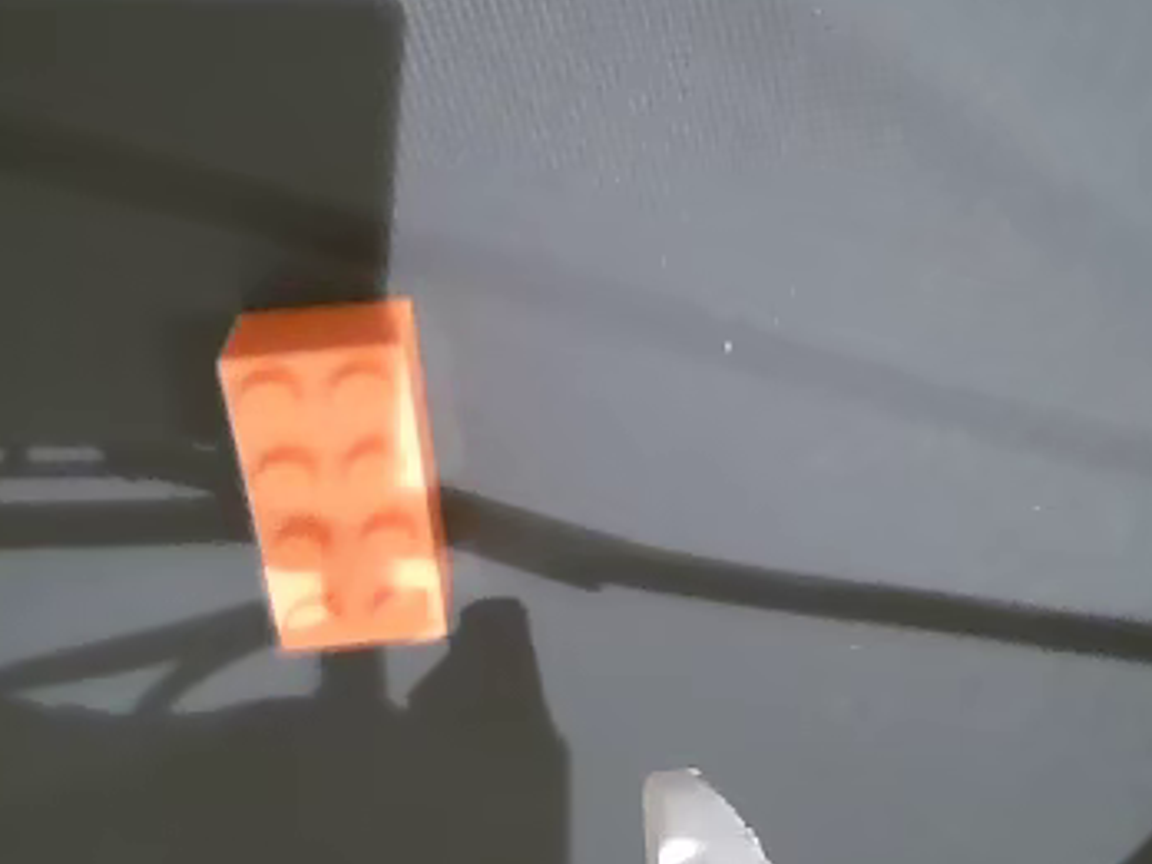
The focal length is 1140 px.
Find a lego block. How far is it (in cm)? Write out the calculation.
Position in the image: (326, 379)
Edge pixels: (312, 311), (357, 642)
Span in pixels = √((357 - 312)² + (642 - 311)²) = 334 px
Actual span ≈ 3.3 cm
Depth = focal length · actual span / span in pixels = 1140 · 3.3 / 334 = 11.3 cm
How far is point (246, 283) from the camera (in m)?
0.115
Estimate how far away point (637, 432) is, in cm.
12.0
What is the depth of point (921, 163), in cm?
10.8
